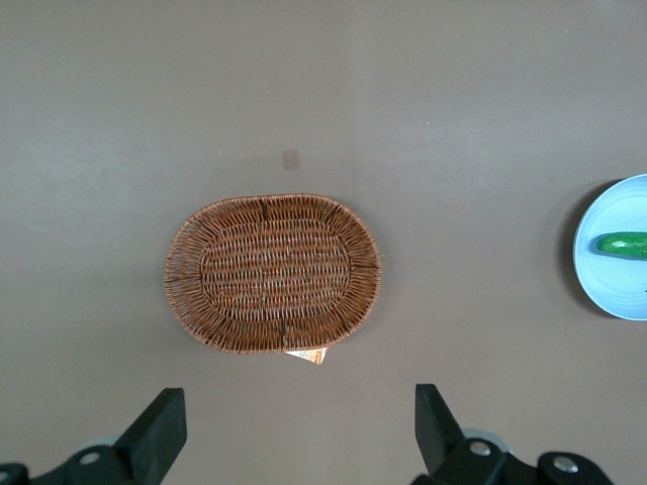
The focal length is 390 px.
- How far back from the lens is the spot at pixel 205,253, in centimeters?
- 57.0 cm
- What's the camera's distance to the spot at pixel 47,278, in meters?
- 0.574 m
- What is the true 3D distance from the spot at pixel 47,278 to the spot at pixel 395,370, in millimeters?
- 541 mm
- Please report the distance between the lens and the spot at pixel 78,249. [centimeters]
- 57.0 cm
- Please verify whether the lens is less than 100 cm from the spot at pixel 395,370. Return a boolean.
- true
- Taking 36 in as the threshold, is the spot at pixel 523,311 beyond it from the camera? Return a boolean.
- false
